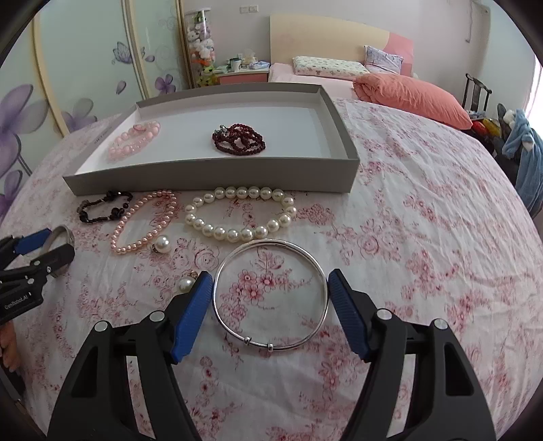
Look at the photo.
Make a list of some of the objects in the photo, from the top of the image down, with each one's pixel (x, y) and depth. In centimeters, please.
- white patterned pillow: [377, 61]; 135.0 cm
- white patterned pillow: [341, 69]; 129.5 cm
- coral pillow: [420, 98]; 74.7 cm
- dark red bead bracelet: [244, 140]; 20.4 cm
- pink pearl bracelet: [129, 142]; 23.8 cm
- pink pearl bracelet: [165, 221]; 15.0 cm
- white pearl bracelet: [247, 234]; 14.1 cm
- pearl earring: [162, 245]; 13.0 cm
- pearl earring: [185, 284]; 12.0 cm

